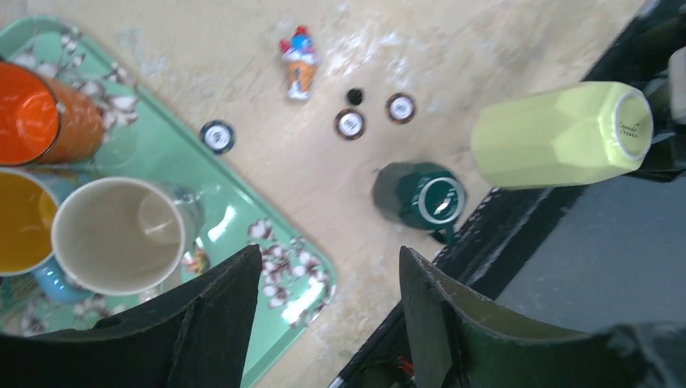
(1) Which way would a fan aimed from the dark green mug at the patterned cup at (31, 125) push the air, left or right as seen by the camera?
Solution: left
(2) If someone meant to list the dark green mug and the patterned cup from left to right but mistakenly went right to left, which would they name first, the patterned cup or the dark green mug?
Solution: the dark green mug
(3) Sorting detections by x descending, would the floral tray at (150, 149) come before or after an object sitting exactly at the image centre?
Solution: after
